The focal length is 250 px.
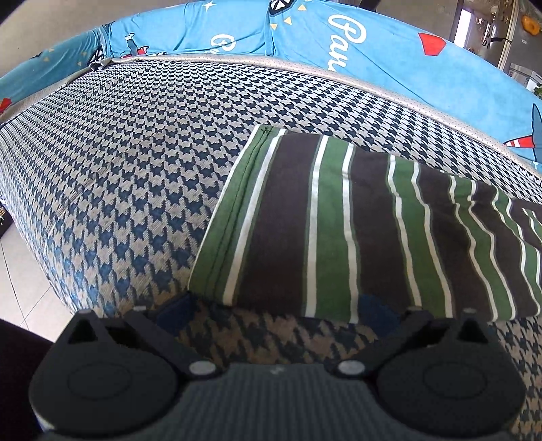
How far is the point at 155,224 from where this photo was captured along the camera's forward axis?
19.3cm

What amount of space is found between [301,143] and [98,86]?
23.52 inches

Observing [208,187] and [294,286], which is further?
[208,187]

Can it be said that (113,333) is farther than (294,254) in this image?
No

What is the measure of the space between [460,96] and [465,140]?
4.34 inches

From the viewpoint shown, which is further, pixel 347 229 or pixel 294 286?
pixel 347 229

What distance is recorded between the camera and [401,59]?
0.37 metres

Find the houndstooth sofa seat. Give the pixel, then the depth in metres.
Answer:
[136, 170], 0.238 metres

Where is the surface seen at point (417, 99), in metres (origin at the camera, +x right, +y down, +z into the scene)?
(0.281, -0.267, 0.395)

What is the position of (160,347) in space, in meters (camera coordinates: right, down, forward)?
(-0.036, 0.035, 0.066)

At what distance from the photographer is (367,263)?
0.561ft

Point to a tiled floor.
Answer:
(20,271)

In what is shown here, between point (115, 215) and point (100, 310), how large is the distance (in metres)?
0.09

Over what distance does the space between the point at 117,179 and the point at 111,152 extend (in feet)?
0.23

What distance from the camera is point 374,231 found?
19.1 cm

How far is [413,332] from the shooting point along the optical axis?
73 millimetres

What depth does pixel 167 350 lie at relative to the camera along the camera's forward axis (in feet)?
0.21

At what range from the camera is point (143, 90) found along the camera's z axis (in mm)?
396

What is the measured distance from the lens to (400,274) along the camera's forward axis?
16.7cm
